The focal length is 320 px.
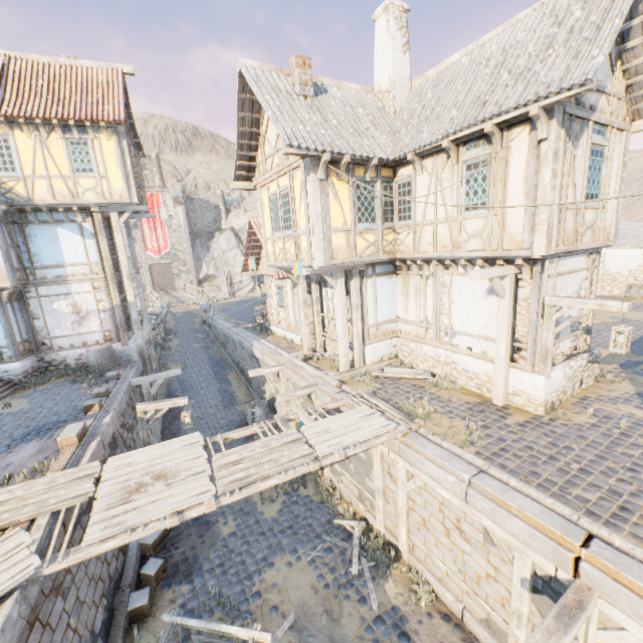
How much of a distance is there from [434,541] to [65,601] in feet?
23.8

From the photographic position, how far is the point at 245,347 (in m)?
17.0

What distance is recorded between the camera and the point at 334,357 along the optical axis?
12.9m

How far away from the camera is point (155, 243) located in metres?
44.8

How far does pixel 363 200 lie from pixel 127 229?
12.9 m

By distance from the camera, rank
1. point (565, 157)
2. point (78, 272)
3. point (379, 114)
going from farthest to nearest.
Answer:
point (78, 272), point (379, 114), point (565, 157)

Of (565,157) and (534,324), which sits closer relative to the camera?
(565,157)

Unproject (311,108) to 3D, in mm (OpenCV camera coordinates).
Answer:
(-286, -6407, 9648)

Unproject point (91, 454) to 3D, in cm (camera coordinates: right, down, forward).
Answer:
(-558, 323, 781)

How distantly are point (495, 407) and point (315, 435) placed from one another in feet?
16.4

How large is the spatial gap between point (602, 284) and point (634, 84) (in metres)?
18.0

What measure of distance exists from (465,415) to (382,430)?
250 cm

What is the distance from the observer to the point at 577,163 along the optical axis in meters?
7.31

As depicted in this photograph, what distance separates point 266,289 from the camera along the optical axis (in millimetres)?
18453

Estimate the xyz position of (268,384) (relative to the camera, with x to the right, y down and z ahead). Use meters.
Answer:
(-2.48, 2.96, 15.14)

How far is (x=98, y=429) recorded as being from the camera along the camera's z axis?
29.8 feet

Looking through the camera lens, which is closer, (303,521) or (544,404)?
(544,404)

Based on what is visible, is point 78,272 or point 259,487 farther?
point 78,272

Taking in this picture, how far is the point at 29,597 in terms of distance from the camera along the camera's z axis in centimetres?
476

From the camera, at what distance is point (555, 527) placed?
16.0ft

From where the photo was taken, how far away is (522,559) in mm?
5250

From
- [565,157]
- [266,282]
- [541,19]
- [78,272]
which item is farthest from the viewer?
[266,282]

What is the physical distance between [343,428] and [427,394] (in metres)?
2.71
